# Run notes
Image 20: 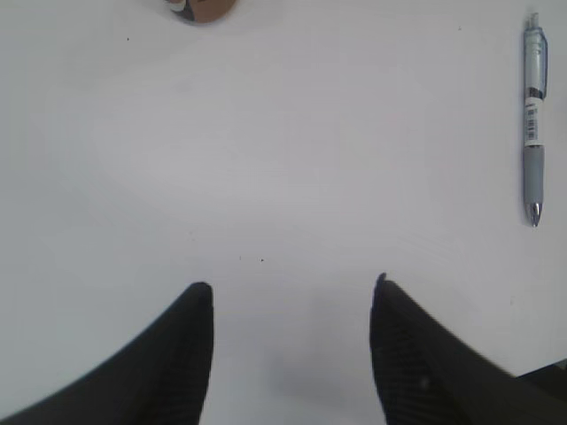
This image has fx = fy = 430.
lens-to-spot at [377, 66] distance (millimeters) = 311
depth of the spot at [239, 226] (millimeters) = 301
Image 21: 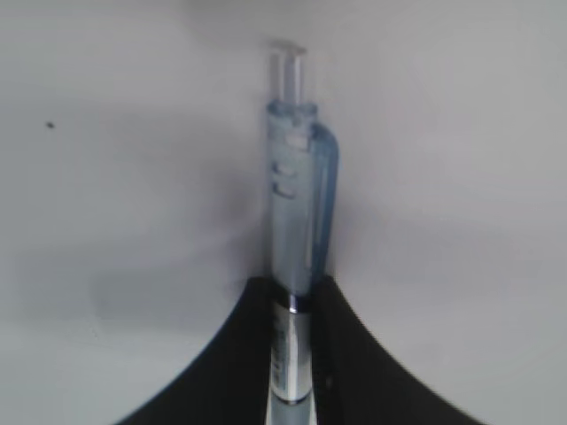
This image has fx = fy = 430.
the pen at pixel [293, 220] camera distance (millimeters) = 95
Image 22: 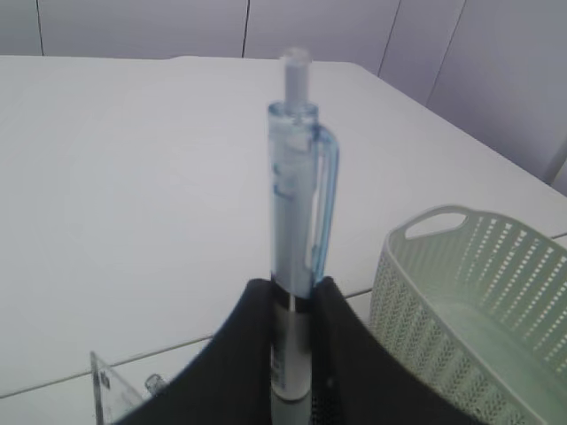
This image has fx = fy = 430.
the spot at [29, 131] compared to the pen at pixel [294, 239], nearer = pen at pixel [294, 239]
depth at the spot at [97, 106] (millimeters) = 615
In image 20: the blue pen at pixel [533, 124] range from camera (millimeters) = 304
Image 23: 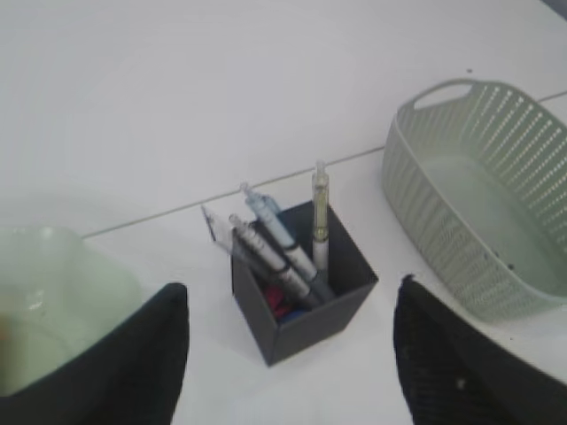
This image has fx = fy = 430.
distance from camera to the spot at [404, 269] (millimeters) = 399
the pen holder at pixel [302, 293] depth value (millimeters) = 315
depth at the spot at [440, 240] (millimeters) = 362
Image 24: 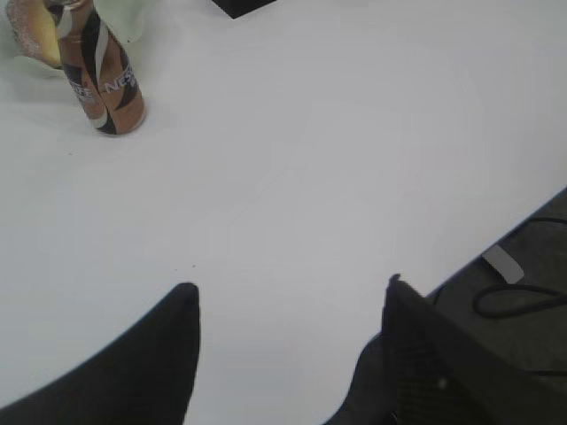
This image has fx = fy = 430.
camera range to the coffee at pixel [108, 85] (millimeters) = 398
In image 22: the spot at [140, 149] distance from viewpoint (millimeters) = 537
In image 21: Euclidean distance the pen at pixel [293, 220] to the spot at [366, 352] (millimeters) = 30
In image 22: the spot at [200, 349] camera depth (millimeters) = 316
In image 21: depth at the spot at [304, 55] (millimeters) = 83
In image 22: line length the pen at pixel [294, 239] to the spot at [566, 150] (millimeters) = 712
